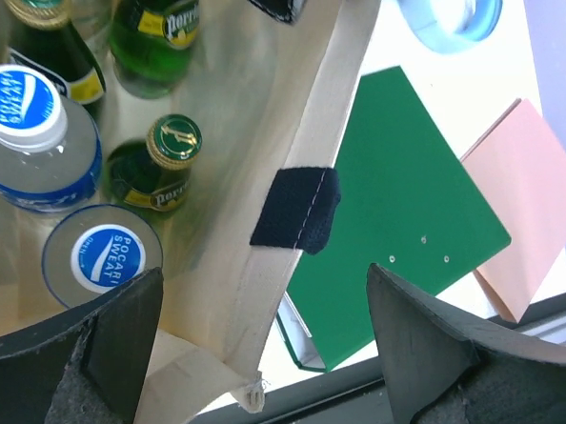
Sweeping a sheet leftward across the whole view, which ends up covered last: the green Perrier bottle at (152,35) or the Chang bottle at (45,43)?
the Chang bottle
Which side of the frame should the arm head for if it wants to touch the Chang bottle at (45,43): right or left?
left
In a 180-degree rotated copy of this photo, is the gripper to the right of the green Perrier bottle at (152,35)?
no
